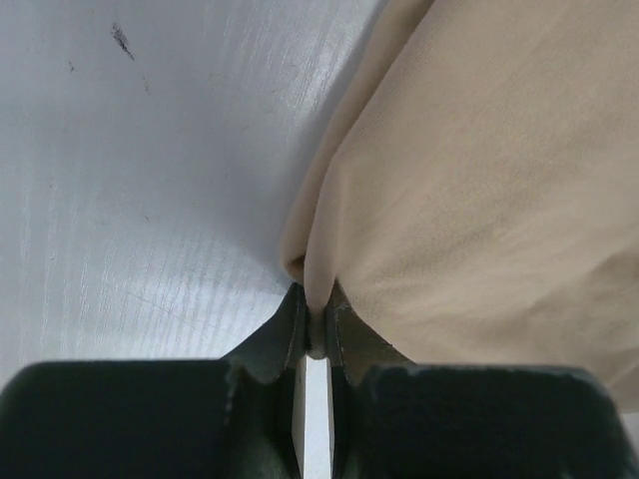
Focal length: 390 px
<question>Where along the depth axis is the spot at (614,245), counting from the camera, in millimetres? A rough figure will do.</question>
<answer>171 mm.</answer>
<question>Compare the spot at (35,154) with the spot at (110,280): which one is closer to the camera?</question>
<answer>The spot at (35,154).</answer>
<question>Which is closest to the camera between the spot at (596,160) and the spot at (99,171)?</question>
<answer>The spot at (99,171).</answer>
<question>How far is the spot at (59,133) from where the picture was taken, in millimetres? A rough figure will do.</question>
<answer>102 mm.</answer>
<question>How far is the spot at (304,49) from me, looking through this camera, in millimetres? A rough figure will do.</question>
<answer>102 mm.</answer>
